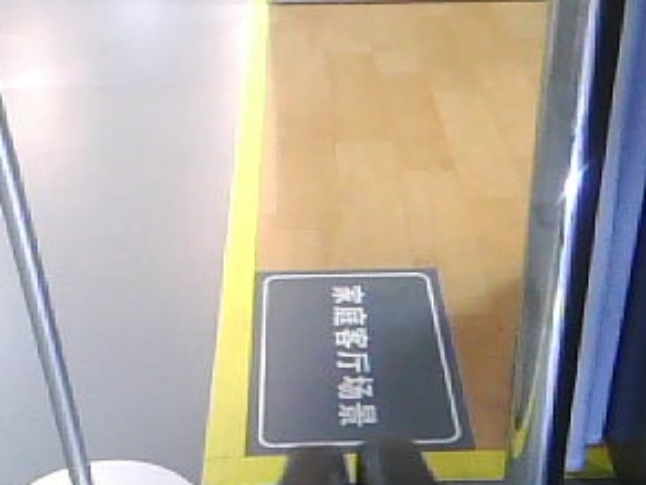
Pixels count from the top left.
**Question:** Which is more close to camera, the surface at column 478, row 419 or the post at column 569, row 200?
**Answer:** post at column 569, row 200

**Question:** Which is more close to camera, the surface at column 224, row 370 or the surface at column 266, row 9?
**Answer:** surface at column 224, row 370

**Question:** Which is more close to camera, the surface at column 381, row 362 or the surface at column 89, row 229?
**Answer:** surface at column 381, row 362

**Question:** Which is more close to camera, the surface at column 204, row 417 or the surface at column 38, row 326?
**Answer:** surface at column 38, row 326

